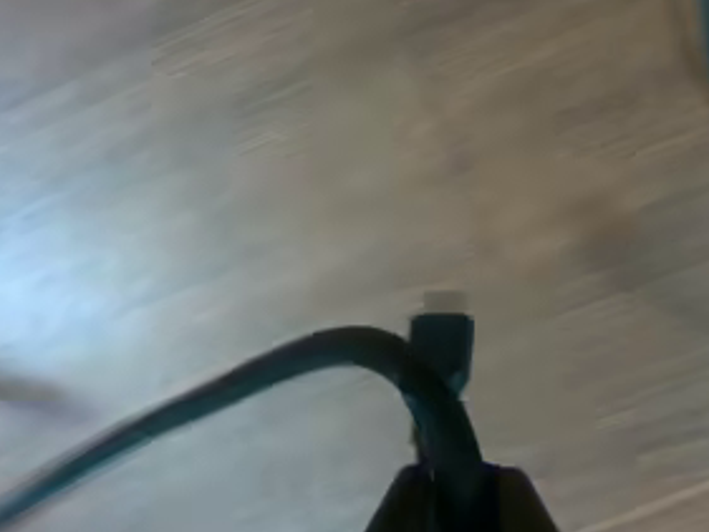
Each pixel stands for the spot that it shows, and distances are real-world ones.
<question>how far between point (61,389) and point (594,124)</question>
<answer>Roughly 26.1 cm.</answer>
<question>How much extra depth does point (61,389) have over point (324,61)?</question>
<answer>Roughly 5.3 cm.</answer>
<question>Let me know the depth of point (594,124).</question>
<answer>Roughly 32.0 cm.</answer>
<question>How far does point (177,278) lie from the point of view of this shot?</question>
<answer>Roughly 36.9 cm.</answer>
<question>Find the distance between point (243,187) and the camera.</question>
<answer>Roughly 35.5 cm.</answer>
